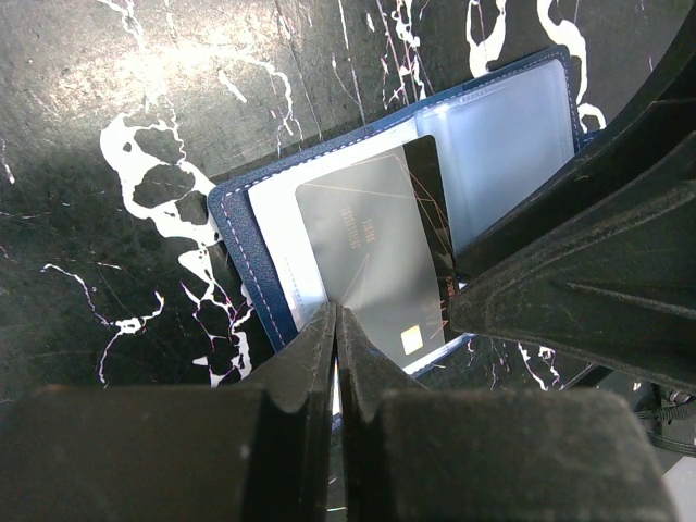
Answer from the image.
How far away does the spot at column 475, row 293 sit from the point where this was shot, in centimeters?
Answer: 13.5 centimeters.
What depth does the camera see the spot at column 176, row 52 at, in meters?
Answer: 0.117 meters.
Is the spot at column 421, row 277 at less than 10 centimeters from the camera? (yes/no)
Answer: No.
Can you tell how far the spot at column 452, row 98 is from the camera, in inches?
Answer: 6.2 inches.
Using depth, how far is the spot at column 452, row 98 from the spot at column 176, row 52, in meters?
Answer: 0.096 meters.
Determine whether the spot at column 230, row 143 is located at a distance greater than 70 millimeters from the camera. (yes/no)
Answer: Yes.
